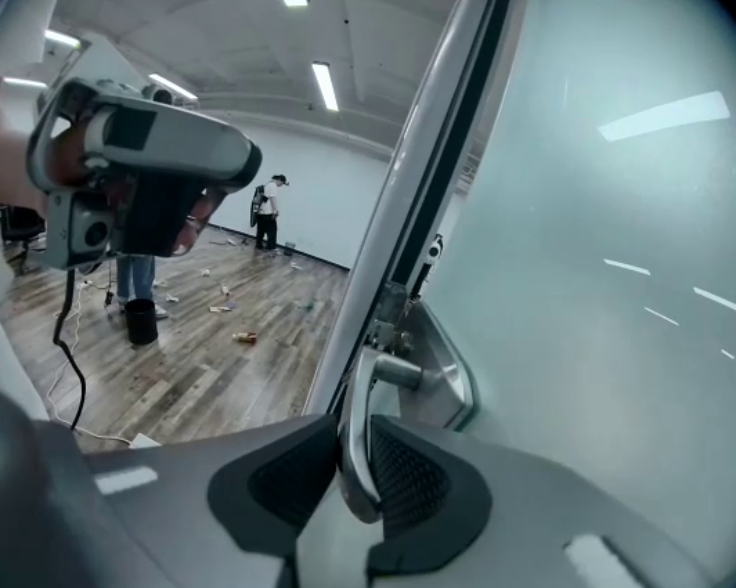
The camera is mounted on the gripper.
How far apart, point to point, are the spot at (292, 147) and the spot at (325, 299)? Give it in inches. 114.8 inches
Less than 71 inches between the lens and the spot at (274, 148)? no
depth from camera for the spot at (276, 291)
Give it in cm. 230.4 centimetres
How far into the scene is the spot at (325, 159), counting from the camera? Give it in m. 3.367 metres
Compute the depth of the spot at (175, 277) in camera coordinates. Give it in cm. 170.9 centimetres
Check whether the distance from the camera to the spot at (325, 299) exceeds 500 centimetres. no
